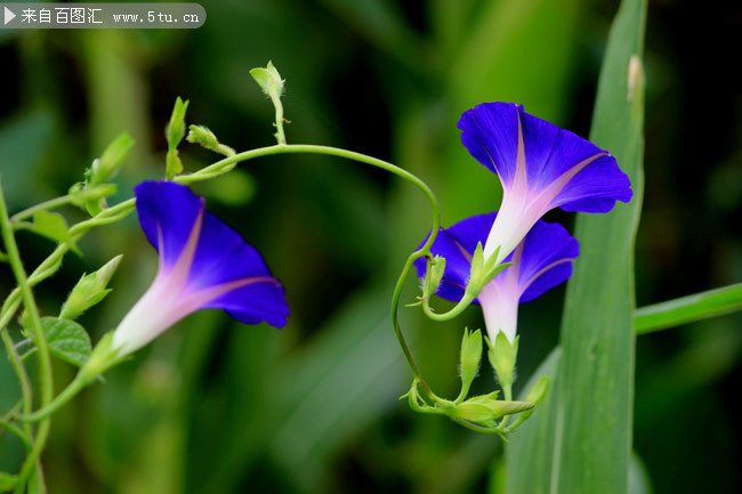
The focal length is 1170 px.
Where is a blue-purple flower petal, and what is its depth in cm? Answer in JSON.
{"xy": [543, 158], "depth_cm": 33.7}
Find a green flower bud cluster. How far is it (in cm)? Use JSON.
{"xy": [488, 403], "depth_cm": 31.4}
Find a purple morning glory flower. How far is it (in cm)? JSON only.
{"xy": [195, 268], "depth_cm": 32.3}
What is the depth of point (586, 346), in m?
0.418
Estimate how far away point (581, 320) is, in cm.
42.2
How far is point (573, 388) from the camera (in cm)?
42.2
